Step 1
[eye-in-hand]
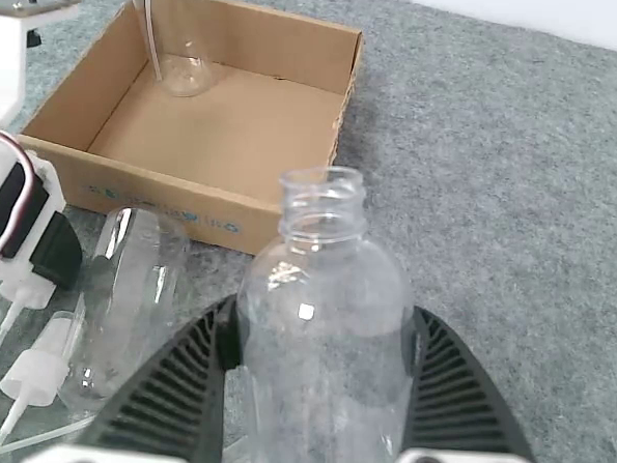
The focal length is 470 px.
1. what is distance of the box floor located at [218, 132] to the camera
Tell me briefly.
Around 33.6 cm.
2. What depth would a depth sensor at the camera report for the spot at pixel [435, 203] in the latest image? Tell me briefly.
Its depth is about 31.4 cm.
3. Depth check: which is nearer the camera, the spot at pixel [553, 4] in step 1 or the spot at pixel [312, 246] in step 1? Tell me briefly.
The spot at pixel [312, 246] in step 1 is in front.
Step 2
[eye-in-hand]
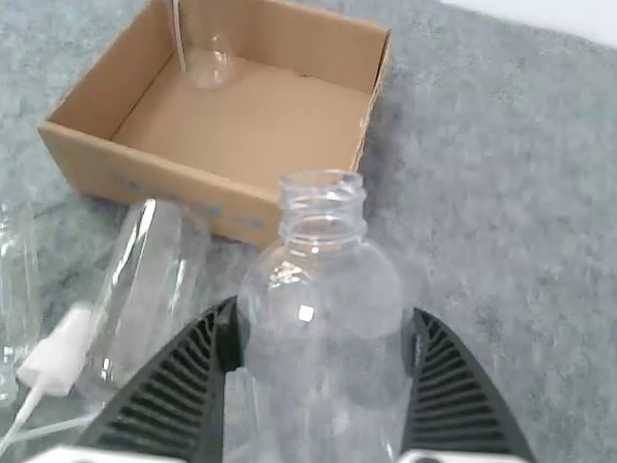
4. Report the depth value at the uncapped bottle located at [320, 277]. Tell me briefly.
Its depth is about 11.6 cm.
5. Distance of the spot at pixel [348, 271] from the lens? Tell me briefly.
The depth is 11.7 cm.
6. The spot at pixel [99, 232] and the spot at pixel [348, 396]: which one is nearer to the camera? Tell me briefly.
Looks like the spot at pixel [348, 396].
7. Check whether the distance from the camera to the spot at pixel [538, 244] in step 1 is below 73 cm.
Yep.
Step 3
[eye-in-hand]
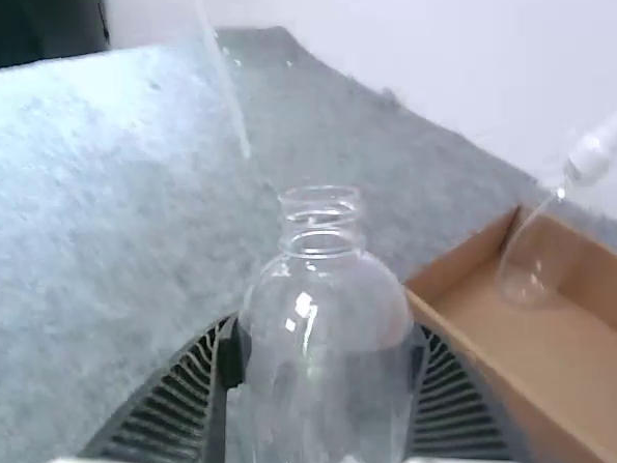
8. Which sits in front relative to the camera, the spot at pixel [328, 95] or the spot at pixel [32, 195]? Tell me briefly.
It's the spot at pixel [32, 195].
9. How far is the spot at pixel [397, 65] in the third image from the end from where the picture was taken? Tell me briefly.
About 39.0 cm.
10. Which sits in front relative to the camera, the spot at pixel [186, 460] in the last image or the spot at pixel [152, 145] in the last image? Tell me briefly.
It looks like the spot at pixel [186, 460] in the last image is nearer.
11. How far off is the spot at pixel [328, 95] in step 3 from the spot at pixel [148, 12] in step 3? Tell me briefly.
About 62.5 cm.
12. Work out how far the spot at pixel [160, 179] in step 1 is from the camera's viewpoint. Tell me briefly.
24.0 cm or so.
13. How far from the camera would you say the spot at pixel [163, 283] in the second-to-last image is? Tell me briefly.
Maybe 26.1 cm.
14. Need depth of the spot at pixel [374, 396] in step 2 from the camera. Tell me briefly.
It's 11.9 cm away.
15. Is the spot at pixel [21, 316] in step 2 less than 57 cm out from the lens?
Yep.
